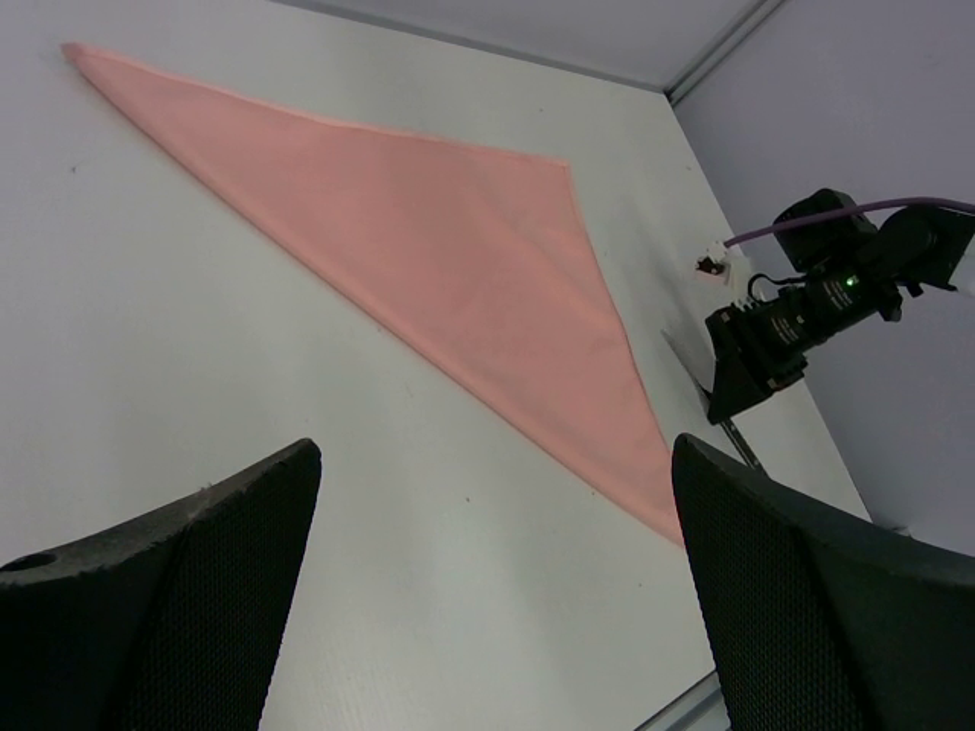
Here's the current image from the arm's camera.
Which way is the pink napkin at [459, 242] from the fingertips, left or right, and how far? left by 3.2 centimeters
Determine the axial distance between the fingertips and the pink napkin. 36.8 centimeters
